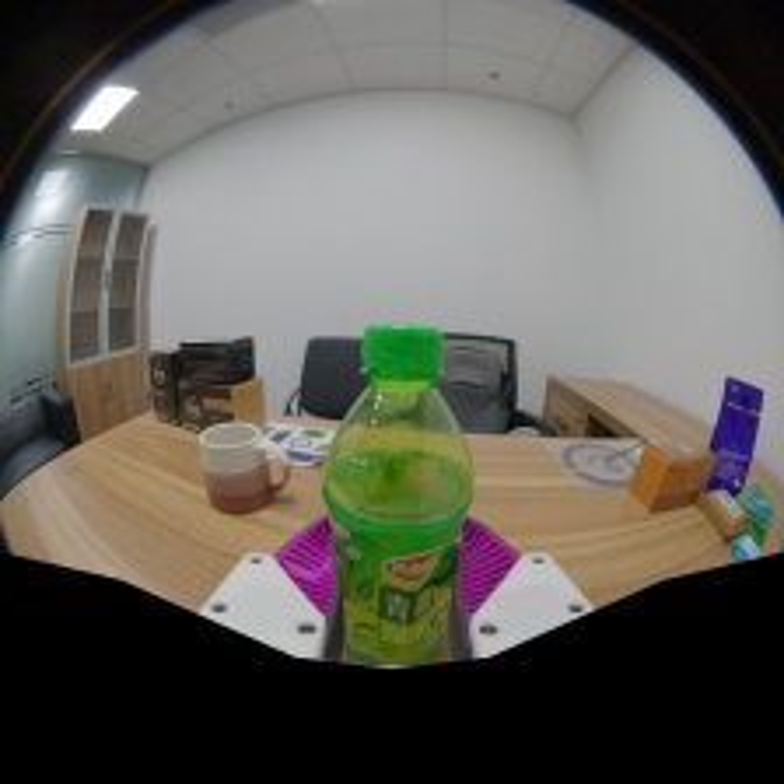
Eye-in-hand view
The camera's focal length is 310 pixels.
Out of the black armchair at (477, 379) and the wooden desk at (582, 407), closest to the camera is the wooden desk.
